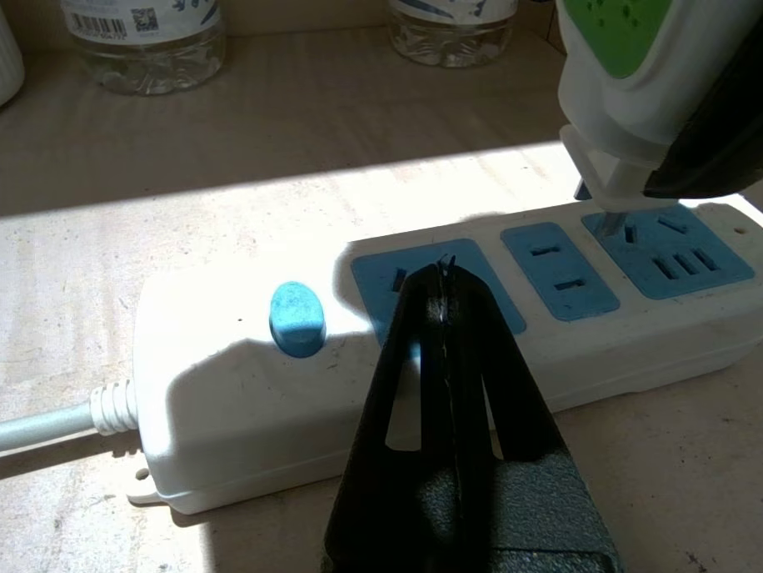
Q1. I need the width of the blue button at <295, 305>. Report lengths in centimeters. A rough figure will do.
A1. About 1cm.

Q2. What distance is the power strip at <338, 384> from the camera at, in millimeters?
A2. Approximately 106mm.

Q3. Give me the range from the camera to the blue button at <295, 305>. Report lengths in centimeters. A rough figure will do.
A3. Looks like 11cm.

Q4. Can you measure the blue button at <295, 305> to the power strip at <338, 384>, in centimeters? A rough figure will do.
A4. Approximately 2cm.

